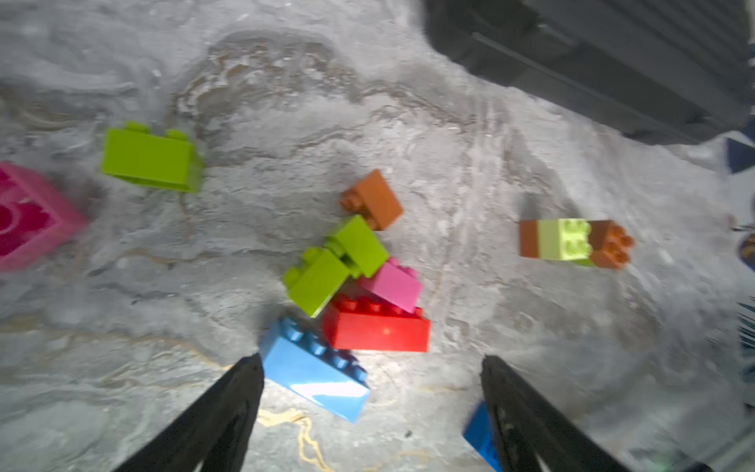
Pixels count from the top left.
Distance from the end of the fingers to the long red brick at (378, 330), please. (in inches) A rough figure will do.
3
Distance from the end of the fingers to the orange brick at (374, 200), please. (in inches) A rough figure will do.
4
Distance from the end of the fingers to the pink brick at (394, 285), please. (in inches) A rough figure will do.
3
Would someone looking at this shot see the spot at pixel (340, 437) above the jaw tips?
No.
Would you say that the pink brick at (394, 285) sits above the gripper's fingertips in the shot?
Yes.
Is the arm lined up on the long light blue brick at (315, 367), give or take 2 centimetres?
No.
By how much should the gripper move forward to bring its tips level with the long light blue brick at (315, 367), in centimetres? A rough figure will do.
3
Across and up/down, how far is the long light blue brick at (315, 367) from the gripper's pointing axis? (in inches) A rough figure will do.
1 to the left; 2 down
